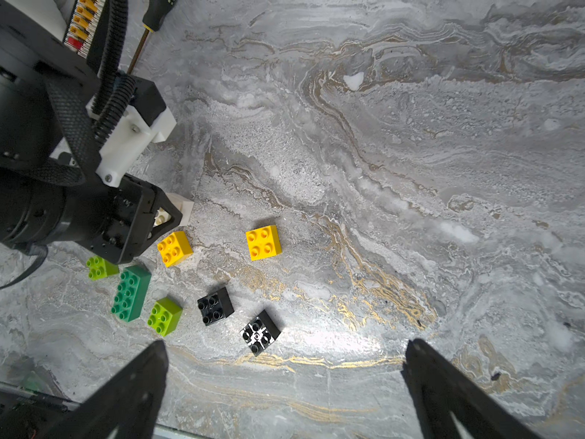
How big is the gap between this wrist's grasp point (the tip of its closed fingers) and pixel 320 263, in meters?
0.185

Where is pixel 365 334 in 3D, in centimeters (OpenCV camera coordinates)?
(7.8, 11.4, 26.4)

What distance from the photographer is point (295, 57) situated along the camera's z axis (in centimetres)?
28.6

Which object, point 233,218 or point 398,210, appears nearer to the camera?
point 398,210

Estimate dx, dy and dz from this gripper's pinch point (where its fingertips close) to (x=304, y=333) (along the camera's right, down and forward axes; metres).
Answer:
(0.013, 0.073, 0.188)

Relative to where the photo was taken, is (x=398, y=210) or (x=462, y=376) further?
(x=398, y=210)

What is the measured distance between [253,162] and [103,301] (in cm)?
30.8

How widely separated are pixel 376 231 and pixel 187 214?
239mm

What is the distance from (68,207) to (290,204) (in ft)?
0.649

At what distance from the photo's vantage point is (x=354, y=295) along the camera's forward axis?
268mm

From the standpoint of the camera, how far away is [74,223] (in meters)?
0.194

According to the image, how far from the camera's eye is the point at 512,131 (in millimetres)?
226

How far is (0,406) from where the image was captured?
0.421 m

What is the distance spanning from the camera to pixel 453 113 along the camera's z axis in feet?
0.786

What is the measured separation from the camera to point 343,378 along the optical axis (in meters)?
0.271

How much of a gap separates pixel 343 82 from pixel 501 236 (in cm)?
21.2

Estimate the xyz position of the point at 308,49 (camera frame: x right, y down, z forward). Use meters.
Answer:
(0.018, -0.184, 0.282)

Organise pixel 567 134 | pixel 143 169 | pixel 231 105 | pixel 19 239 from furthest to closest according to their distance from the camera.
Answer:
1. pixel 143 169
2. pixel 231 105
3. pixel 567 134
4. pixel 19 239

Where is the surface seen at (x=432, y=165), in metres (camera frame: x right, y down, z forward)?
(0.140, -0.051, 0.245)

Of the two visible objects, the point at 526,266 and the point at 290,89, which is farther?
the point at 290,89

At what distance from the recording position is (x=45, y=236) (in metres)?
0.181

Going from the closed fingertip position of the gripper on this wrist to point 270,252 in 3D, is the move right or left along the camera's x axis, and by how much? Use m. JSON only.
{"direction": "left", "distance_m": 0.025}

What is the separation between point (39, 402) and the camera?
1.334 ft

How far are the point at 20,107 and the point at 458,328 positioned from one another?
0.370 metres

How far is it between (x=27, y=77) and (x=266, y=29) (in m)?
0.246

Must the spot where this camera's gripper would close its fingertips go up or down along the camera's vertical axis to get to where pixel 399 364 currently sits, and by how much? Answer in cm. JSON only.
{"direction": "down", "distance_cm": 8.9}

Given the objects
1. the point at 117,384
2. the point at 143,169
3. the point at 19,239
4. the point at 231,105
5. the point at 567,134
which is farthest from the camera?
the point at 143,169
